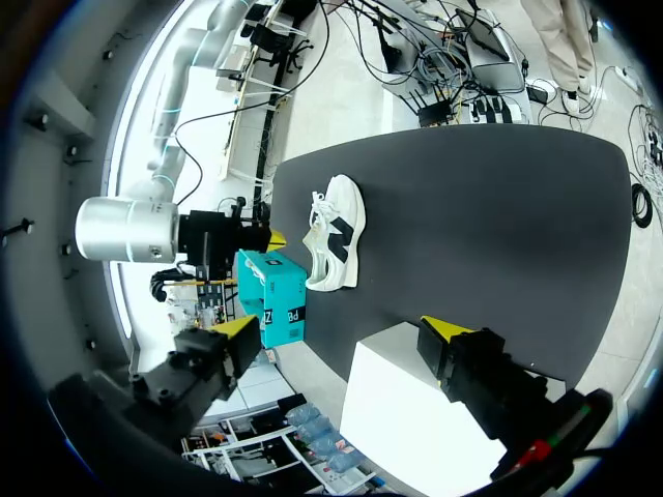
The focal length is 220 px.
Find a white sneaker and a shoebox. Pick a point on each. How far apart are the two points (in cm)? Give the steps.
White sneaker: at (337, 222), depth ≈ 50.0 cm
Shoebox: at (272, 282), depth ≈ 65.7 cm
Difference in the image plane ≈ 26.7 cm
Depth difference = 65.7 - 50.0 = 15.7 cm
Total distance = sqrt(difference in the image plane^2 + depth difference^2) = sqrt(26.7^2 + 15.7^2) = 31.0 cm
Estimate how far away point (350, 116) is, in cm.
170.7
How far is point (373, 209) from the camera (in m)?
0.497
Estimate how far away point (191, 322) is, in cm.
292.1
